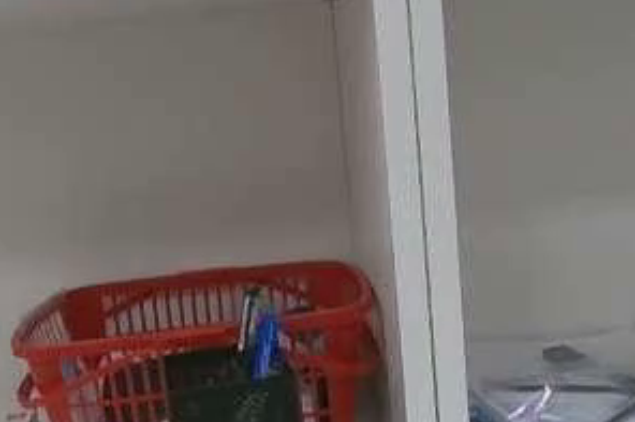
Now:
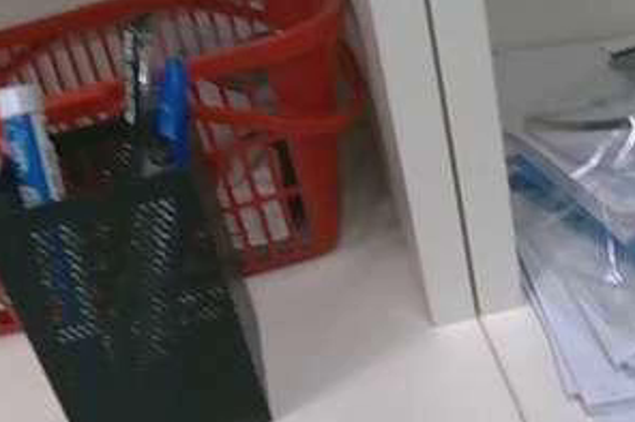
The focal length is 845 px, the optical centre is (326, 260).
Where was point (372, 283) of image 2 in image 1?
out of view
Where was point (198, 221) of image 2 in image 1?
[287, 412]
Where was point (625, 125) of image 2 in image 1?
[541, 389]
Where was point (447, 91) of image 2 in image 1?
[436, 354]
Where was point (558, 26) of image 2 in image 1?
[509, 327]
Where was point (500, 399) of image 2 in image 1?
out of view
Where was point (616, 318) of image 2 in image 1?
out of view
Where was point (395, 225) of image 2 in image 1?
out of view
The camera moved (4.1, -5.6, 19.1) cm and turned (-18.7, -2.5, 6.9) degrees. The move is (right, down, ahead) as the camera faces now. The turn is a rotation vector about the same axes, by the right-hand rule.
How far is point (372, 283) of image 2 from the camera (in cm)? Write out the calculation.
In image 1: out of view, so can't triangulate
Estimated depth ~ 38.6 cm
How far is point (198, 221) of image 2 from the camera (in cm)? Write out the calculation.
In image 1: (287, 412)
Lens distortion: small
Without the rotation = (287, 412) rotated by (18.7, 2.5, -6.9) degrees = (326, 136)
Parallax in x = 326 - 198 = 128 px
Pixels from centre = 326 - 326 = 0 px
Depth = (focal length * move right - pixels from centre * move ahead) / parallax = (845 * 4.1 - 0 * 19.1) / 128 = (3464.5 - 0) / 128 = 3464.5 / 128 = 27.1 cm
